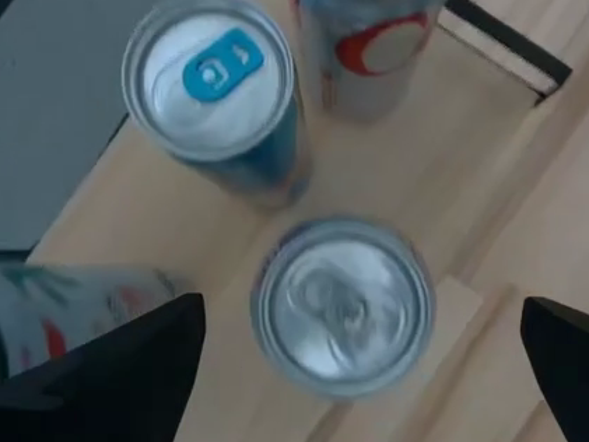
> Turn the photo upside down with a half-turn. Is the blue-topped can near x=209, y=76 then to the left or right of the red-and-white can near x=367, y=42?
right
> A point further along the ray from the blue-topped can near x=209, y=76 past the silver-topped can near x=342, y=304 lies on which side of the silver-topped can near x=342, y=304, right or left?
right
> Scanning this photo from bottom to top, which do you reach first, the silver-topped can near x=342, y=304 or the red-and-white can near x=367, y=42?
the silver-topped can
